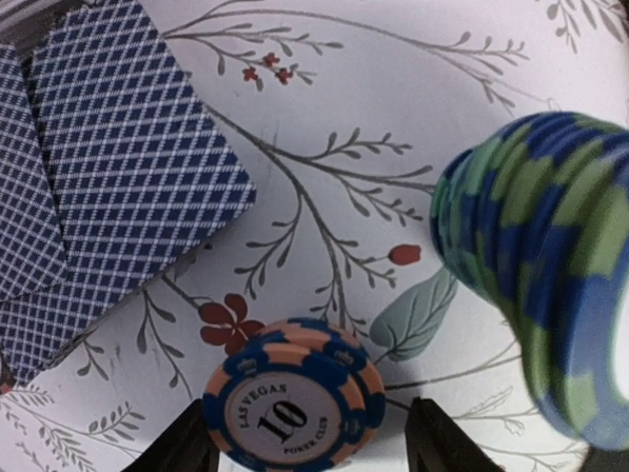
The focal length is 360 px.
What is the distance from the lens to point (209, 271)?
91 millimetres

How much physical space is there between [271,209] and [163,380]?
0.06m

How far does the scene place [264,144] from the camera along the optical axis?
8.7 cm

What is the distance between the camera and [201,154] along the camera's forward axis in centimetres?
6.6

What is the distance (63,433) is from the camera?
0.10 metres

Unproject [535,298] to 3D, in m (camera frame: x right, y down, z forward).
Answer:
(0.024, 0.007, 0.033)

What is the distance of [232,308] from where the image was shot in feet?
0.30

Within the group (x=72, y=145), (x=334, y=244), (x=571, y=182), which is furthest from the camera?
(x=334, y=244)

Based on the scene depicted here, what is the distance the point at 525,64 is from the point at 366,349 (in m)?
0.09

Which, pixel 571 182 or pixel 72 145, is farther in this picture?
pixel 72 145

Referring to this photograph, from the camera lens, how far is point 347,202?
8.8 centimetres

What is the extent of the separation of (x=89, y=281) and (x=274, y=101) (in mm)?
62

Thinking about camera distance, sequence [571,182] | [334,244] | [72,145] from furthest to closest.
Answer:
[334,244] → [72,145] → [571,182]

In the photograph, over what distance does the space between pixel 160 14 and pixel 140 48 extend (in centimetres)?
3.1

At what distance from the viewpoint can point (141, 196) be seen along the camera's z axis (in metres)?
0.07

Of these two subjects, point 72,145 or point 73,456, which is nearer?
point 72,145

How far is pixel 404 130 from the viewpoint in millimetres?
85

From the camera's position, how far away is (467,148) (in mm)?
85

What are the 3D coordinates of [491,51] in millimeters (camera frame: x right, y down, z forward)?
(49, -51, 82)

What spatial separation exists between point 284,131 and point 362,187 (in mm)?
24

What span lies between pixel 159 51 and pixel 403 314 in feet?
0.28

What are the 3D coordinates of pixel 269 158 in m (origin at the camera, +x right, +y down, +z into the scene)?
(-0.011, -0.019, 0.087)
